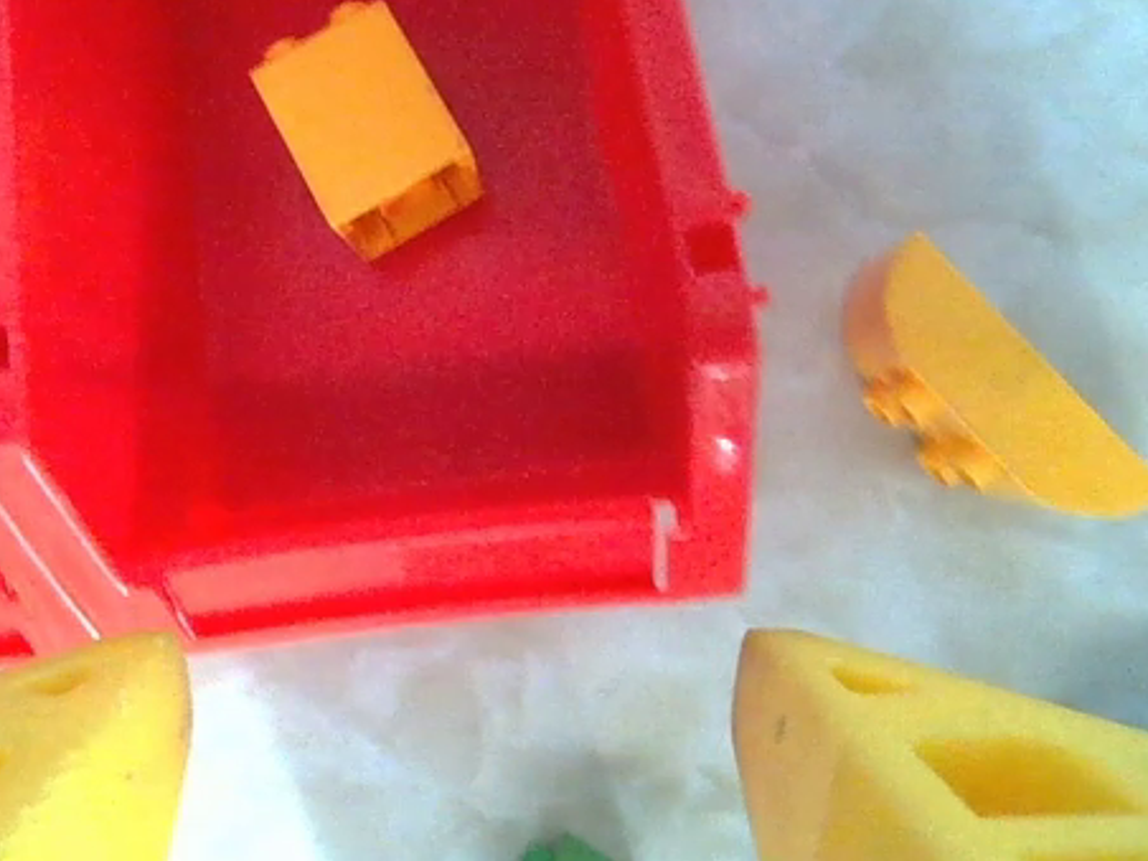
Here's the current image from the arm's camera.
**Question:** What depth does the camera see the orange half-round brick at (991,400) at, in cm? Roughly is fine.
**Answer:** 18 cm

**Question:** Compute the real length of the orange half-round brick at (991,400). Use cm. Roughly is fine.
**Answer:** 6 cm

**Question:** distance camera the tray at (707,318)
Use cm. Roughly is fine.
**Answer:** 14 cm

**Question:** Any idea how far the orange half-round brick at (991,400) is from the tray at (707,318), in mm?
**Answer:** 74 mm

